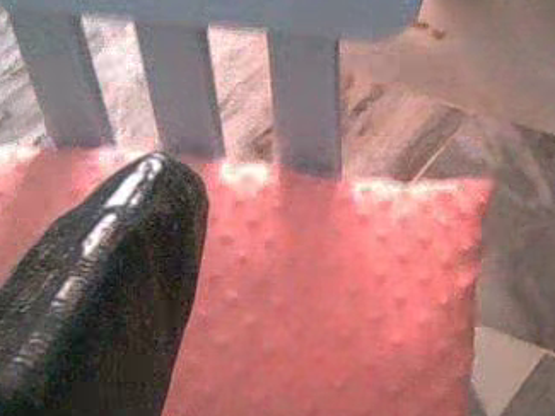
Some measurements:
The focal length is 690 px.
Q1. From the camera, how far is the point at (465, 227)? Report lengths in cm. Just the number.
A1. 45.4

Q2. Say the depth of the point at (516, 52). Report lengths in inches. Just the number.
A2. 40.6

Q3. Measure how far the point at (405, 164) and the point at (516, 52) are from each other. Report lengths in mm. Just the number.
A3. 281

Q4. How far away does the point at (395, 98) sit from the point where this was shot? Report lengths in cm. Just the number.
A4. 101.0

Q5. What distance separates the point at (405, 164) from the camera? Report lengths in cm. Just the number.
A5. 94.5

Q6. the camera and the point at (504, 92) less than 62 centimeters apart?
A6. Nope.

